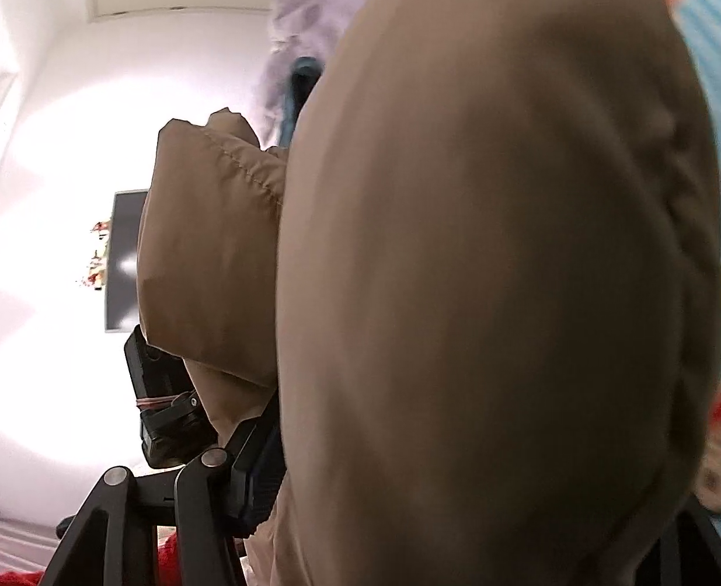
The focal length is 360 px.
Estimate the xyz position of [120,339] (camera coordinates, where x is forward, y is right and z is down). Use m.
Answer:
(1.503, -1.216, 0.229)

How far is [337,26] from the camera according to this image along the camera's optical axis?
486 mm

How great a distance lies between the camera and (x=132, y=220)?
1563 mm

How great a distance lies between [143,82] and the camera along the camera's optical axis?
1.65 meters

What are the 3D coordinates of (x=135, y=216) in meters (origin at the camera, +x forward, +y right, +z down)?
(1.571, -1.181, -0.395)

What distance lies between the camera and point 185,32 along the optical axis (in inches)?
70.98

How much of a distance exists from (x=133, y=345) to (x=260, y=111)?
2.745ft

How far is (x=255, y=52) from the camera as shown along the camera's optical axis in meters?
2.01

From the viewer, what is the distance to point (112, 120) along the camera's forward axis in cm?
155.3

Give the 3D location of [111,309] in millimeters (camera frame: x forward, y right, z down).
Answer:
(1488, -1257, 81)

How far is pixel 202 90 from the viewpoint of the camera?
1818mm

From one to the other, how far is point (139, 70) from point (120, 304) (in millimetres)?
1490

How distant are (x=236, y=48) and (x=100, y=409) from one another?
2.37 m

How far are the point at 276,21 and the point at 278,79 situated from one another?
0.17 metres

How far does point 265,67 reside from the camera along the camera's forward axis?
0.81 metres

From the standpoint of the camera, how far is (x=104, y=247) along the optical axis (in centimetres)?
149.3
